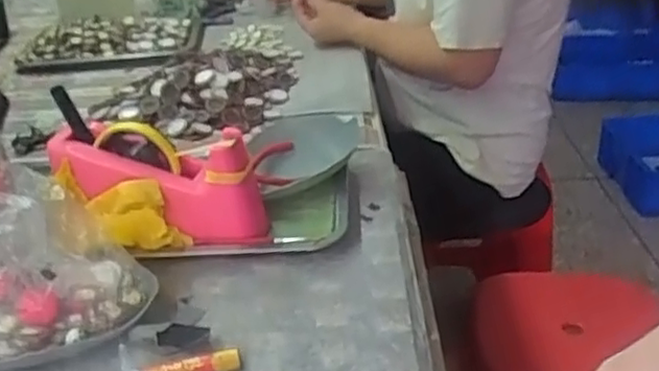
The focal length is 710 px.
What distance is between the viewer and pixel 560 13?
111.1 cm

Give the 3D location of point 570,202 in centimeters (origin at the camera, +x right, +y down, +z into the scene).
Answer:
(67.6, 5.0, 200.9)

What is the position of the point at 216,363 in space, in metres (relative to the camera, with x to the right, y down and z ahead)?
(-0.084, 0.133, 0.517)

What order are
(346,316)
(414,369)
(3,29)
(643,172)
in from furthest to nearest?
1. (643,172)
2. (3,29)
3. (346,316)
4. (414,369)

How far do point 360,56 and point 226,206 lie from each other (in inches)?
19.51

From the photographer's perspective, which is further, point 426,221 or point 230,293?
point 426,221

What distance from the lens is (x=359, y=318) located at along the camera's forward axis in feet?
1.843

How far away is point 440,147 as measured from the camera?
1128mm

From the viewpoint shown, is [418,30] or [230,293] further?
[418,30]

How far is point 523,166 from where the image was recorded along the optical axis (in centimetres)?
115.0

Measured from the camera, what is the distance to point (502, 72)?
107.5cm

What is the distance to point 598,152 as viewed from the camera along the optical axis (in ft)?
7.179

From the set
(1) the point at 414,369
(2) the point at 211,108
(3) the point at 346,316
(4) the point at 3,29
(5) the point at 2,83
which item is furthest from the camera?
(4) the point at 3,29

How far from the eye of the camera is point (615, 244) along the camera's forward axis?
6.082ft

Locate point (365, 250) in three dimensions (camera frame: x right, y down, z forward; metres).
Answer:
(0.032, 0.060, 0.642)

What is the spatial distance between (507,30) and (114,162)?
0.630 metres

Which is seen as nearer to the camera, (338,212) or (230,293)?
(230,293)

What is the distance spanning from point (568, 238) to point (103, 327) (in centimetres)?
157.7

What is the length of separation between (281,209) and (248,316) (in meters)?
0.168

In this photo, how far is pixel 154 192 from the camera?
63.3cm

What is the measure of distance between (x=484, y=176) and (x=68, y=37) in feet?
2.302

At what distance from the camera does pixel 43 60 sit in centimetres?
114.0

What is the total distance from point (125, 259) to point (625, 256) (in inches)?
60.51
